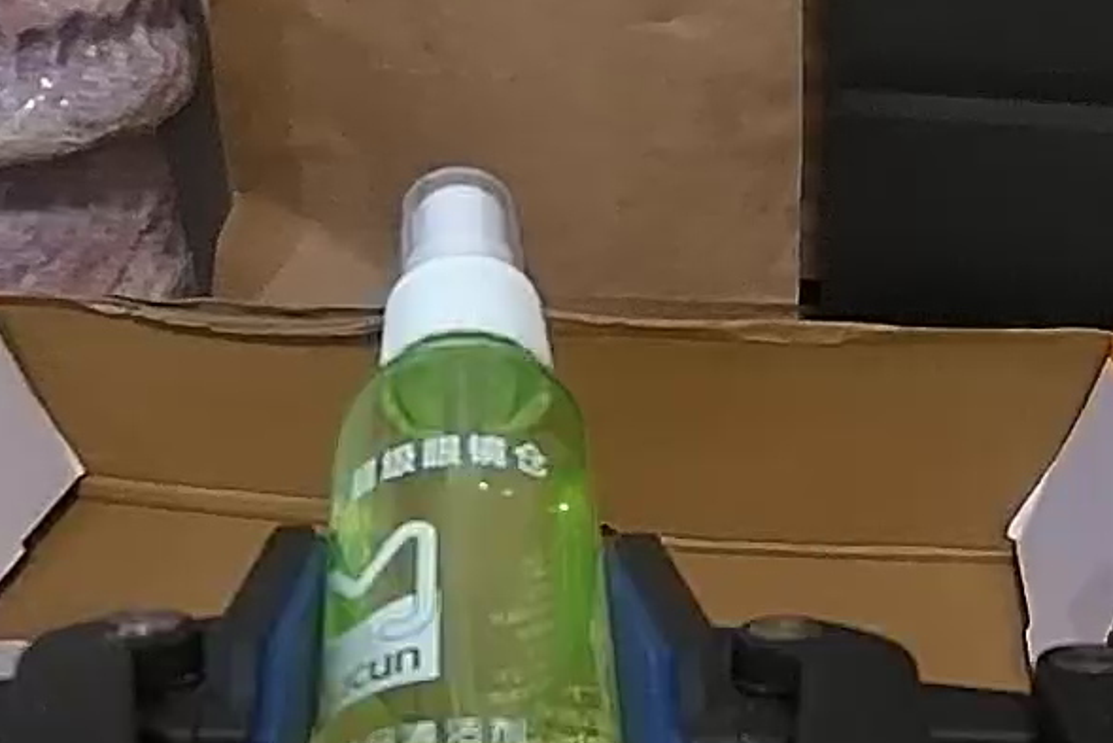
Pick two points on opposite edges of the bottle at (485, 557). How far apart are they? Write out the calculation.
Physical size ≈ 2.6 cm
Opposite edges: (330, 560), (602, 556)
Apparent size = √((602 − 330)² + (560 − 556)²) = 272 px
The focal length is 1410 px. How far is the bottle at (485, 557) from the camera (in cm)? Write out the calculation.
Depth = focal length × physical size / apparent size = 1410 × 2.6 / 272 = 13.5 cm
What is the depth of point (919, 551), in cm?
36.3
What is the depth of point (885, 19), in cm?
33.7
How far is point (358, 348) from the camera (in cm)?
38.0
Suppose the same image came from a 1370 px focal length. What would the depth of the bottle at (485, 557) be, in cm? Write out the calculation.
Depth = focal length × physical size / apparent size = 1370 × 2.6 / 272 = 13.1 cm
